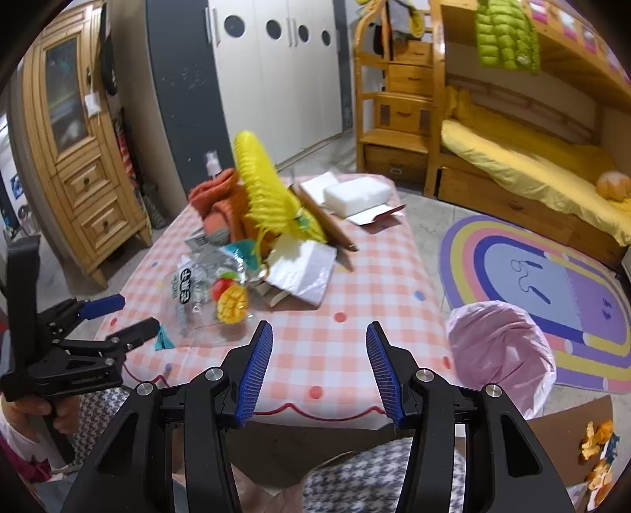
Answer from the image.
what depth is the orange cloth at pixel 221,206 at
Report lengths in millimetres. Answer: 271 mm
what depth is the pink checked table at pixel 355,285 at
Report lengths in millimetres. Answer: 273 mm
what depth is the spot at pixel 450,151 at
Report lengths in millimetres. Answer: 1038 mm
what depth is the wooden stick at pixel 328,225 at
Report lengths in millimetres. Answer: 302 mm
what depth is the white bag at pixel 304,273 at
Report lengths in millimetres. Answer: 256 mm
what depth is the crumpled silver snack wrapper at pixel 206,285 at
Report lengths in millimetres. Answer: 234 mm
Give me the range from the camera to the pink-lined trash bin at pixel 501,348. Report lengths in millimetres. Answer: 405 mm
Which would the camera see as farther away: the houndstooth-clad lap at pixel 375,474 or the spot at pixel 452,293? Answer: The spot at pixel 452,293
